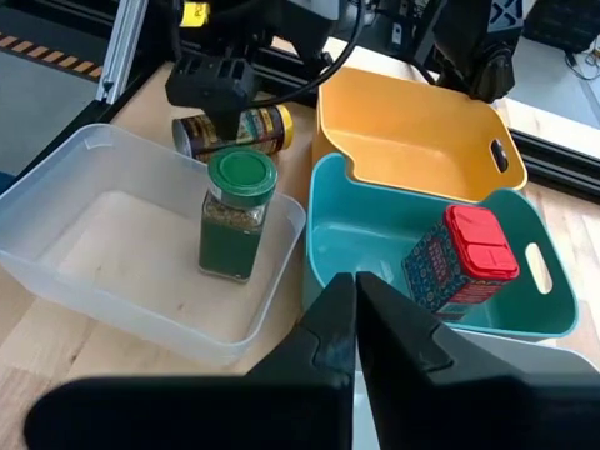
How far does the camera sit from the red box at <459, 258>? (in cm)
29.8 centimeters
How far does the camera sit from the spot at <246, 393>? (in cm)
3.4 centimeters
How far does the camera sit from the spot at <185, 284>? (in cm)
32.3 centimeters
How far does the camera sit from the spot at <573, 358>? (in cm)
26.5 centimeters
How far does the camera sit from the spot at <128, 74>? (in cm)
44.0 centimeters
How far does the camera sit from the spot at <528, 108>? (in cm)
62.1 centimeters
